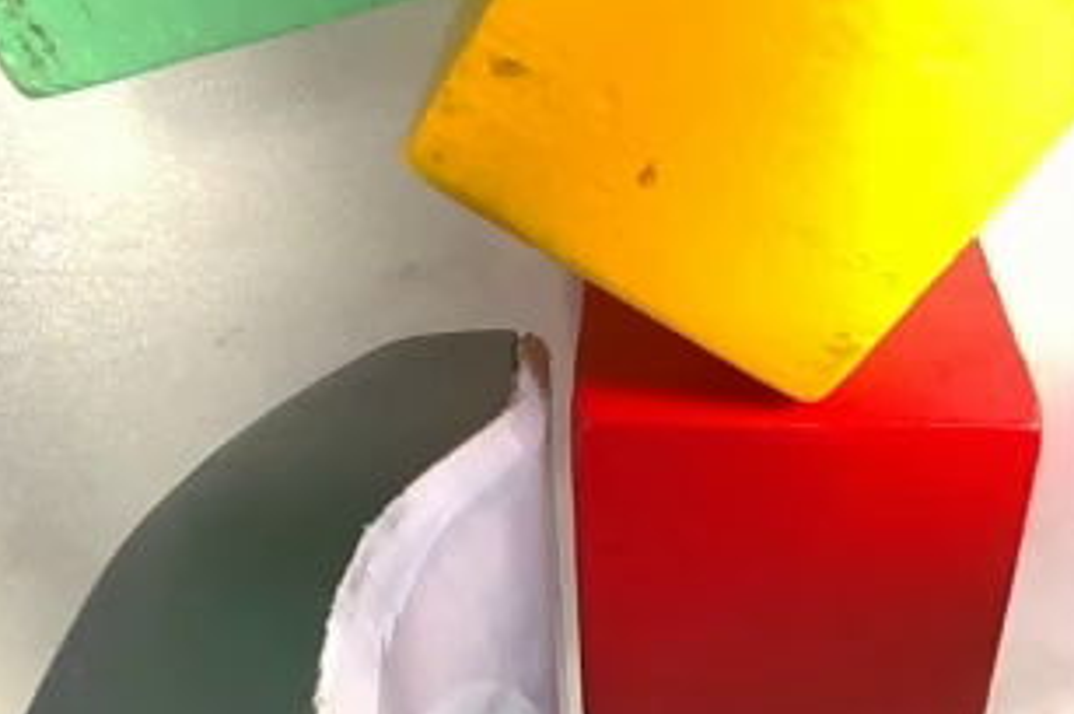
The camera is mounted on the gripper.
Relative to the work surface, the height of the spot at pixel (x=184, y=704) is 3.2 inches.
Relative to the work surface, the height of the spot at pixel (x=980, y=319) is 0.9 inches.
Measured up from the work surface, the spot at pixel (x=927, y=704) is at 1.7 inches.
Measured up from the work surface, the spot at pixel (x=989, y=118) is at 1.6 inches.
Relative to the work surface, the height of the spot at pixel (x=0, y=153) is 0.0 inches.
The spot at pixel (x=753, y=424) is 1.6 inches above the work surface.
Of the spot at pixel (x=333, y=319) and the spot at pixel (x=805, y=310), the spot at pixel (x=805, y=310) is higher.
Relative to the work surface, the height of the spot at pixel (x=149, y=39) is 1.6 inches.
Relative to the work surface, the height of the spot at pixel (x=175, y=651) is 3.1 inches.
